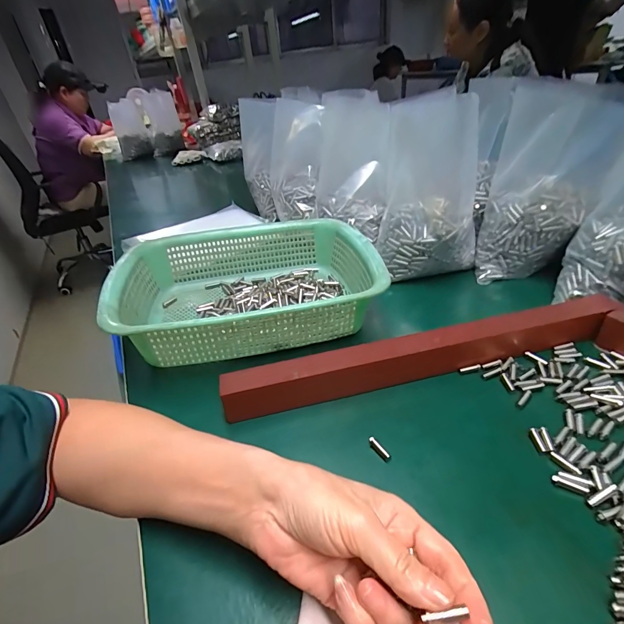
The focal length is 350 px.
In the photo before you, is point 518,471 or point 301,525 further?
point 518,471

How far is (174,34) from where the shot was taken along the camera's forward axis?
118.4cm

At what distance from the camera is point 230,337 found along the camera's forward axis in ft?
1.153

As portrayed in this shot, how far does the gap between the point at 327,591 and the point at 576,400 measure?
258mm

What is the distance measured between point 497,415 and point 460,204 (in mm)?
278

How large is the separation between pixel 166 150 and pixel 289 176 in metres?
1.039

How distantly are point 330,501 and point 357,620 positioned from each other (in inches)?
2.04

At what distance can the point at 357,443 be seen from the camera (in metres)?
0.295

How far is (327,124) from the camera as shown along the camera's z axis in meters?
0.573

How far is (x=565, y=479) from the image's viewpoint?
250 millimetres

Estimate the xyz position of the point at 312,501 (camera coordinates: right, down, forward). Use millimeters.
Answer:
(0, 100, 186)

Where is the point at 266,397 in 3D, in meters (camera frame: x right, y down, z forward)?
(-0.039, 0.075, 0.309)

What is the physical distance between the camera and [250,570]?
22.4 centimetres

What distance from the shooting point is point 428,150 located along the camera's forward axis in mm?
449

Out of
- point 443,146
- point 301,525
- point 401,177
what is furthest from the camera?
point 401,177

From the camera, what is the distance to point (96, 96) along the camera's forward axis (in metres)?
1.667

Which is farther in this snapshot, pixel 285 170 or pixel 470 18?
pixel 470 18

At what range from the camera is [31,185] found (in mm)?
1768

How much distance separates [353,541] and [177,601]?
0.403 feet

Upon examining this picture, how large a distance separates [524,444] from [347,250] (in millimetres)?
297

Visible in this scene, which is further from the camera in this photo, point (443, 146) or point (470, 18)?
point (470, 18)

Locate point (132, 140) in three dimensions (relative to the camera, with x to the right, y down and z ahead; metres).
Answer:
(-0.702, -0.670, 1.385)

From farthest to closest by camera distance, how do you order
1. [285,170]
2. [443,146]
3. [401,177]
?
[285,170] → [401,177] → [443,146]
